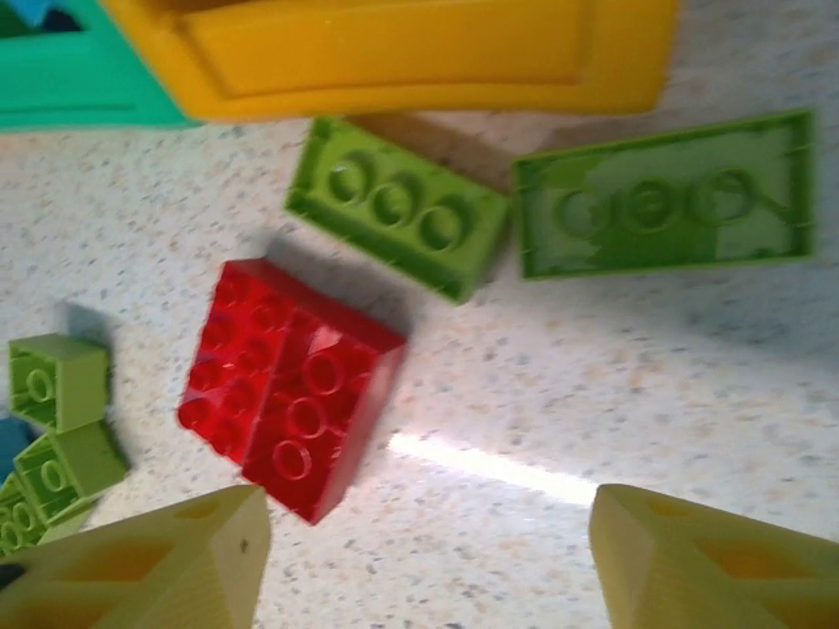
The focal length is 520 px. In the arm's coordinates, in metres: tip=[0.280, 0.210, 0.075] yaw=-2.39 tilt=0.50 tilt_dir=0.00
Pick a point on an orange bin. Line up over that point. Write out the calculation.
Orange bin: pixel (234, 59)
Spot straight below the gripper: (510, 408)
Error right in the picture ≈ -0.058 m
Error up in the picture ≈ 0.094 m
Picture right, in the arm's axes = (cos(yaw), sin(yaw)) = (cos(-2.39), sin(-2.39)) = (-0.731, -0.683)
Picture up, in the arm's axes = (-sin(yaw), cos(yaw)) = (0.683, -0.731)
Move = error right · picture right + error up · picture up = -0.058 · (-0.731, -0.683) + 0.094 · (0.683, -0.731) = (0.107, -0.029) m
Target = tip + move = (0.280, 0.210) + (0.107, -0.029) = (0.387, 0.181) m
Distance to move = √(0.107² + (-0.029)²) = 0.111 m
Already lined up (within 0.02 m)? 0.111 ≥ 0.02, so no
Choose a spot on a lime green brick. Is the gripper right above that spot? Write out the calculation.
Lime green brick: pixel (424, 219)
Spot straight below the gripper: (510, 408)
Error right in the picture ≈ -0.022 m
Error up in the picture ≈ 0.056 m
Picture right, in the arm's axes = (cos(yaw), sin(yaw)) = (cos(-2.39), sin(-2.39)) = (-0.731, -0.683)
Picture up, in the arm's axes = (-sin(yaw), cos(yaw)) = (0.683, -0.731)
Move = error right · picture right + error up · picture up = -0.022 · (-0.731, -0.683) + 0.056 · (0.683, -0.731) = (0.054, -0.026) m
Target = tip + move = (0.280, 0.210) + (0.054, -0.026) = (0.334, 0.184) m
Distance to move = √(0.054² + (-0.026)²) = 0.060 m
Lined up (within 0.02 m)? 0.060 ≥ 0.02, so no
